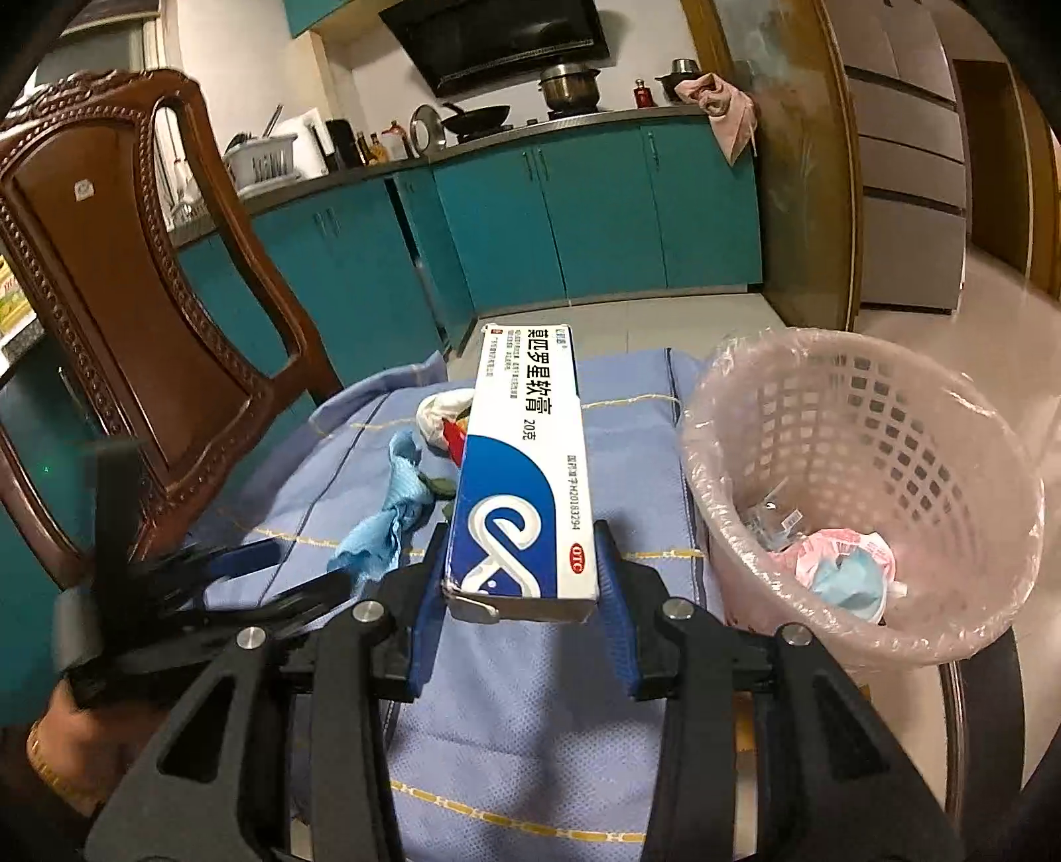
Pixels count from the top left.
From the camera's point of view, is the blue-and-white cardboard ointment box or the blue cloth at <370, 552> farther away? Tell me briefly.
The blue cloth is deeper.
What's the actual width across the blue-and-white cardboard ointment box? Tell me briefly.
Looks like 0.035 metres.
